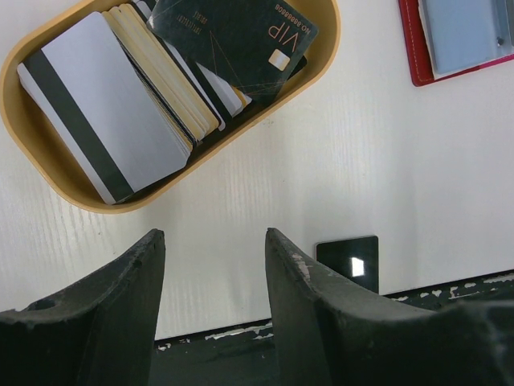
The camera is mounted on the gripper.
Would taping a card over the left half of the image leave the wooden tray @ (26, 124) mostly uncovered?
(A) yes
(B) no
B
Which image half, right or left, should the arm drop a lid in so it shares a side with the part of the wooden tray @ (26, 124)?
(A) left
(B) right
A
